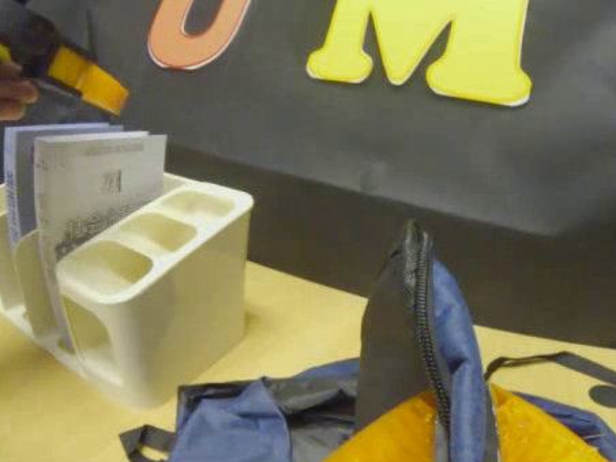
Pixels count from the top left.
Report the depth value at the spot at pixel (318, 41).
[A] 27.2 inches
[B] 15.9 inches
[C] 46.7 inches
A
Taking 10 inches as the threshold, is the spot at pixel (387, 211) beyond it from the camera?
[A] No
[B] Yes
B
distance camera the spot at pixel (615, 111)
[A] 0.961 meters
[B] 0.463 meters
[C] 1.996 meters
B
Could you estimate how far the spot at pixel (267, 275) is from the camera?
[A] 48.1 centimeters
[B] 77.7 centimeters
B
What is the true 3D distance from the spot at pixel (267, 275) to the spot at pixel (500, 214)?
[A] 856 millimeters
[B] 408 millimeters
B
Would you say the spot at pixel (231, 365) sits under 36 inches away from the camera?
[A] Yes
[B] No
A
